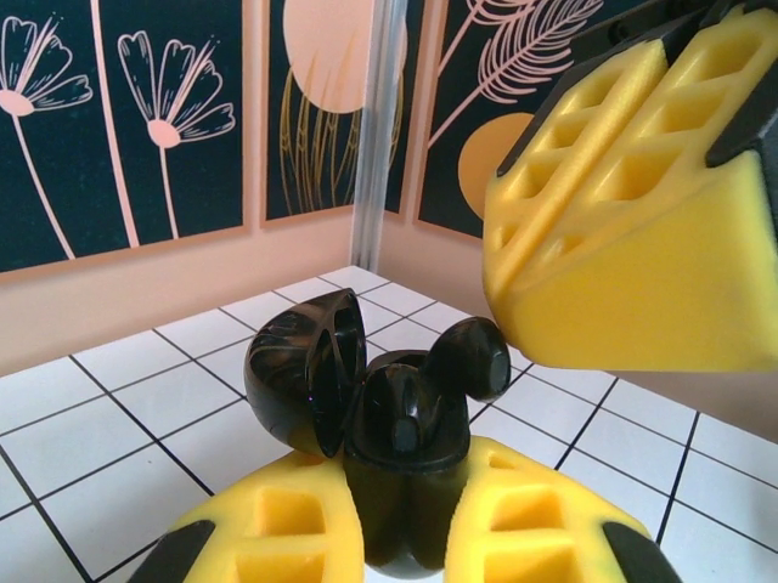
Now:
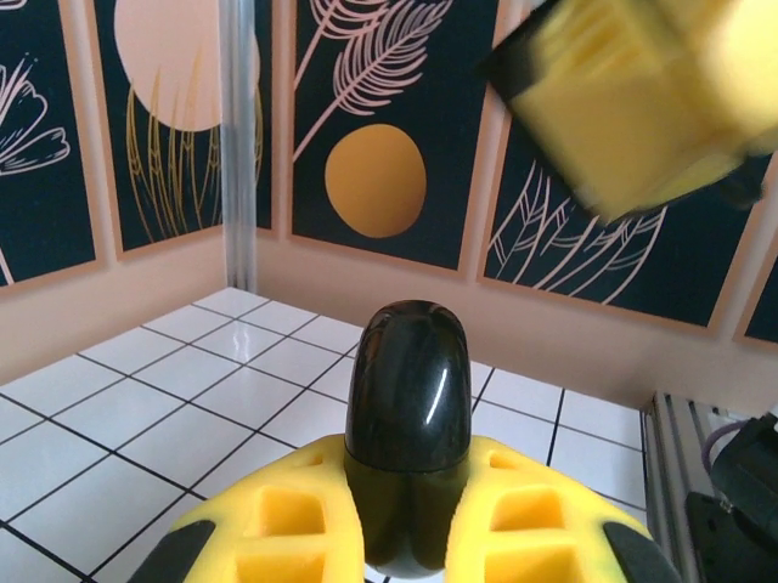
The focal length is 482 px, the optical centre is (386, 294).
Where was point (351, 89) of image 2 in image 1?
[496, 76]
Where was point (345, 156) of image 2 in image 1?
[481, 144]
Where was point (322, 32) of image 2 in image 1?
[473, 18]
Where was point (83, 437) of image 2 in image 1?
[221, 382]
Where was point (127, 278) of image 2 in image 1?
[266, 245]
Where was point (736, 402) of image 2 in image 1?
out of view
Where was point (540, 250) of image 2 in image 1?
hidden
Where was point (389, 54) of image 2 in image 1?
[541, 40]
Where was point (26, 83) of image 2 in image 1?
[208, 62]
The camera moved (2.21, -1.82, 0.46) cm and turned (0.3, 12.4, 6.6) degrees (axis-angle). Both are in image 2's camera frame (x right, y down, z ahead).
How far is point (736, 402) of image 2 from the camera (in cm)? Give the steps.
In image 1: out of view, so can't triangulate
Depth by eye ≈ 65.2 cm
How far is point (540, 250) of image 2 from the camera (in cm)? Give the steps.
In image 1: hidden, so can't triangulate
Depth by eye ≈ 69.7 cm
